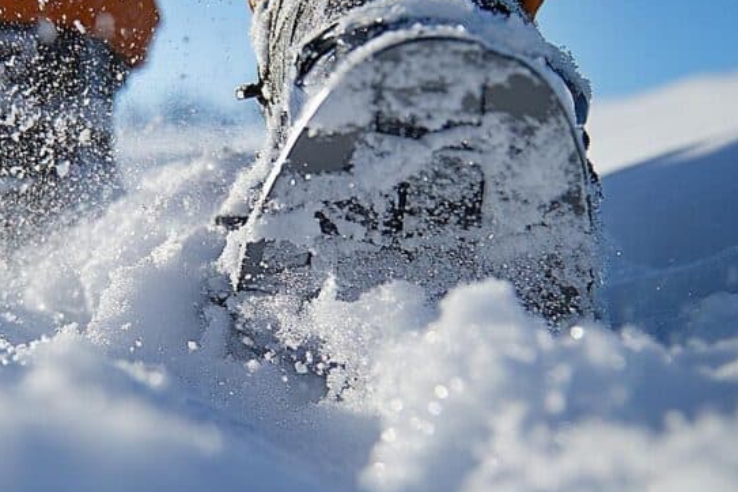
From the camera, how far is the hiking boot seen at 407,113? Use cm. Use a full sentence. The distance from the camera to the hiking boot seen at 407,113 is 32.3 cm.
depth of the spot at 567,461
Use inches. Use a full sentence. The camera is separated from the spot at 567,461 by 8.7 in.
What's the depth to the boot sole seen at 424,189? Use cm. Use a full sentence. From the lens, the boot sole seen at 424,189 is about 33.3 cm away.
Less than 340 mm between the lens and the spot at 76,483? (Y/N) Y.
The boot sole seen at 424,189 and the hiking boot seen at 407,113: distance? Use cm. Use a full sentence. The 3D distance between the boot sole seen at 424,189 and the hiking boot seen at 407,113 comes to 2.7 cm.
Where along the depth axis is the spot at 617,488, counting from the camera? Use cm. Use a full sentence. Relative to the camera, the spot at 617,488 sits at a depth of 21.3 cm.
